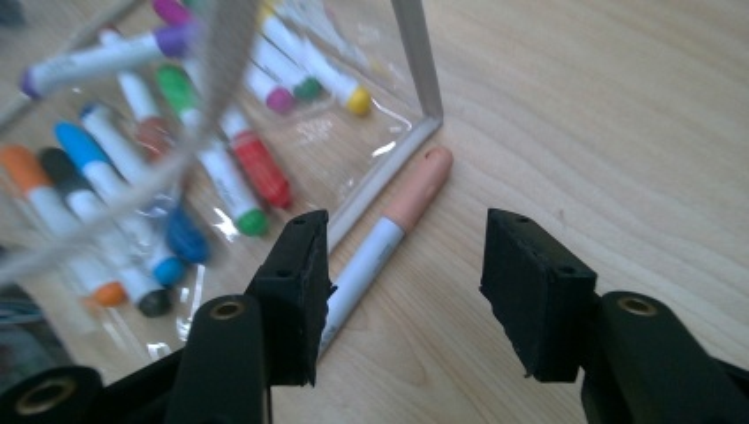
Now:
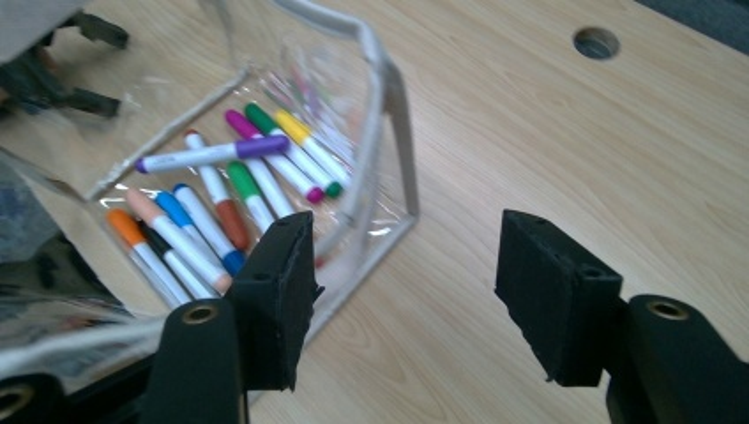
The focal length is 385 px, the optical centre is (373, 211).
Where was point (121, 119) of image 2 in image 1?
[27, 24]
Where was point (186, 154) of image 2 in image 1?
[90, 55]
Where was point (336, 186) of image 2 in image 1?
[312, 83]
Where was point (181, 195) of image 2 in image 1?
[90, 122]
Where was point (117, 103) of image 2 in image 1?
[18, 4]
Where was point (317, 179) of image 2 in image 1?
[281, 75]
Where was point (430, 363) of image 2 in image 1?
[467, 350]
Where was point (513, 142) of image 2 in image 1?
out of view
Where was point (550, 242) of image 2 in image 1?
on the gripper
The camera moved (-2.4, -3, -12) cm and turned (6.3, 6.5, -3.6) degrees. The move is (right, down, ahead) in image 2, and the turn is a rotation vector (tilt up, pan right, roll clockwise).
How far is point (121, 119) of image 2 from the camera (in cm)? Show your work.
Match in image 1: (27, 24)
Lens distortion: small
With the camera's turn undone = (27, 24) rotated by (-6.3, -6.5, 3.6) degrees = (-27, 32)
Disparity in x = -27 - 121 = -148 px
Pixels from centre = -27 - 373 = -400 px
Depth = (focal length * move right - pixels from centre * move ahead) / disparity = (385 * (-2.4) - (-400) * (-12)) / (-148) = (-924 - 4800) / (-148) = -5724 / (-148) = 38.7 cm
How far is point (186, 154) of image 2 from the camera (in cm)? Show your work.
Match in image 1: (90, 55)
Lens distortion: small
With the camera's turn undone = (90, 55) rotated by (-6.3, -6.5, 3.6) degrees = (41, 71)
Disparity in x = 41 - 186 = -145 px
Pixels from centre = 41 - 373 = -332 px
Depth = (focal length * move right - pixels from centre * move ahead) / disparity = (385 * (-2.4) - (-332) * (-12)) / (-145) = (-924 - 3984) / (-145) = -4908 / (-145) = 33.8 cm
